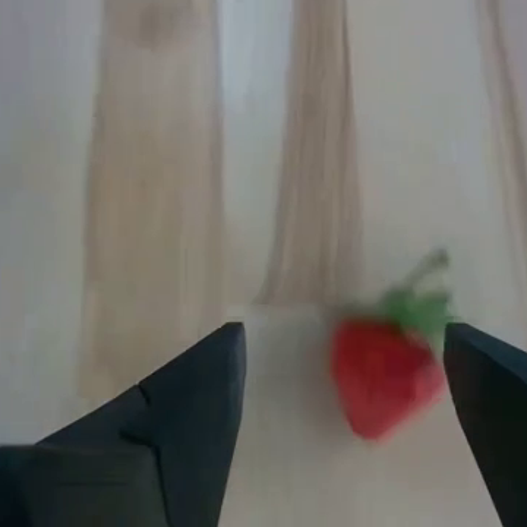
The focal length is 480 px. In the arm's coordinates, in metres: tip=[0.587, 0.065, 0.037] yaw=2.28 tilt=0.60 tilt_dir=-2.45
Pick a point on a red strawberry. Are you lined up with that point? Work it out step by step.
Red strawberry: pixel (381, 375)
Where the gripper would land if lowered vertically: (351, 352)
Error right in the image ≈ 0.008 m
Error up in the image ≈ -0.006 m
Image right, in the arm's axes = (cos(yaw), sin(yaw)) = (cos(2.28), sin(2.28)) = (-0.651, 0.759)
Image up, in the arm's axes = (-sin(yaw), cos(yaw)) = (-0.759, -0.651)
Move = error right × image right + error up × image up = 0.008 × (-0.651, 0.759) + (-0.006) × (-0.759, -0.651) = (-0.001, 0.010) m
Target = tip + move = (0.587, 0.065) + (-0.001, 0.010) = (0.586, 0.075) m
Distance to move = √((-0.001)² + 0.010²) = 0.010 m
Lined up (within 0.02 m)? 0.010 < 0.02, so yes
